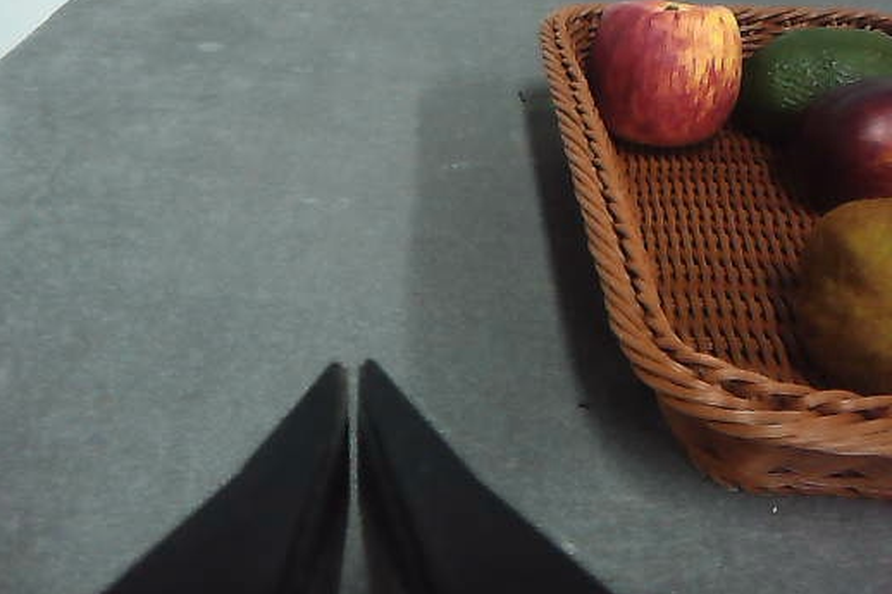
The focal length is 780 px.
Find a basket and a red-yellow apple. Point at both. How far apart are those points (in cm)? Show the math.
Basket: pixel (698, 229), depth ≈ 33.5 cm
Red-yellow apple: pixel (663, 68), depth ≈ 35.6 cm
Gap in the image plane ≈ 7.3 cm
Depth gap = 35.6 - 33.5 = 2.1 cm
Straight-line distance = √(gap in the image plane² + depth gap²) = √(7.3² + 2.1²) = 7.6 cm
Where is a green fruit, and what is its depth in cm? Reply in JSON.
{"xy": [806, 62], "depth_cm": 36.9}
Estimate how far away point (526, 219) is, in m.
0.361
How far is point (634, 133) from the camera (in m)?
0.378
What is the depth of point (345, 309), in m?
0.310
